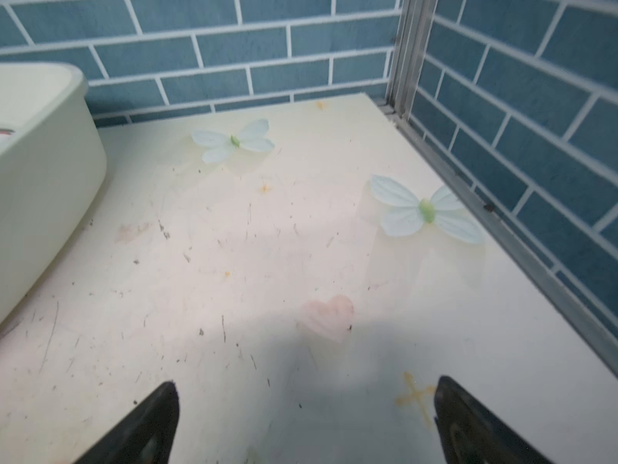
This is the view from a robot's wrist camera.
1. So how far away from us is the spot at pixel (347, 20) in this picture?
38.2 cm.
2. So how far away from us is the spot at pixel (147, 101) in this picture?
38.4 cm.
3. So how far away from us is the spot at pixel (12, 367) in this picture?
15.9 cm.
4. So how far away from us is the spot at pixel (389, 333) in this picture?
17.6 cm.
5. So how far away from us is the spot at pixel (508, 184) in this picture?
30.0 cm.
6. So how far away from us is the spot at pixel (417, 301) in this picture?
19.2 cm.
